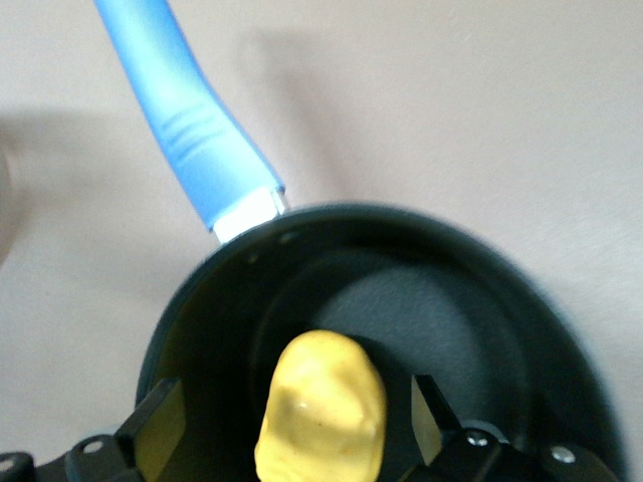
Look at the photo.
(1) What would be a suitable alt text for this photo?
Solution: A robot gripper's view of a yellow object in a dark pan with a blue handle.
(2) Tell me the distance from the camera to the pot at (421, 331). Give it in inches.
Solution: About 8.1 inches
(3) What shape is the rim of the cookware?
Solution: The rim of the cookware is round.
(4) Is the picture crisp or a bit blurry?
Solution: A bit blurry
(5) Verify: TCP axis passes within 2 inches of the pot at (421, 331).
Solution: No
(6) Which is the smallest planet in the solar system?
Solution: Mercury
